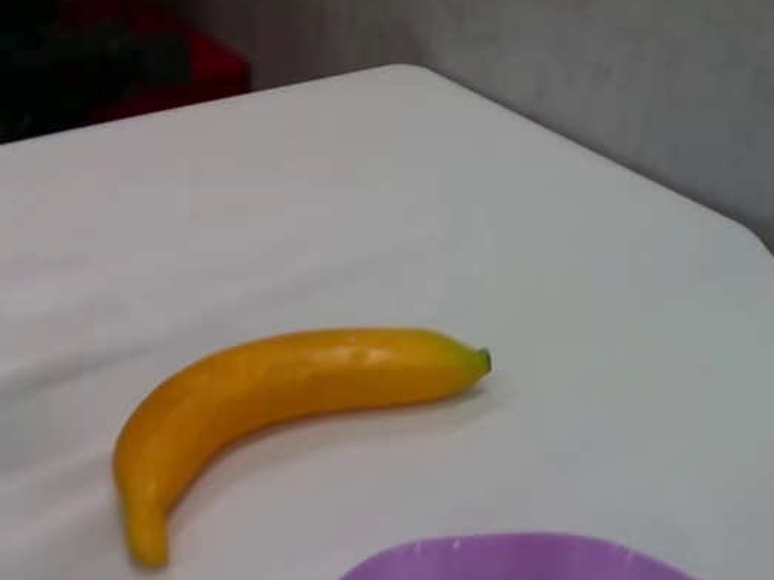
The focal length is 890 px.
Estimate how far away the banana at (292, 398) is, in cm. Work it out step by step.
Physical size ≈ 15.6 cm
Endpoints: (121, 498), (411, 329)
Size in pixels = √((411 − 121)² + (498 − 329)²) = 336 px
Depth = focal length × physical size ÷ size in pixels = 890 × 15.6 ÷ 336 = 41.3 cm
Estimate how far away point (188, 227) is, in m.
0.587
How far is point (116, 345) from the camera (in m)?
0.482
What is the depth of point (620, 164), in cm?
73.3
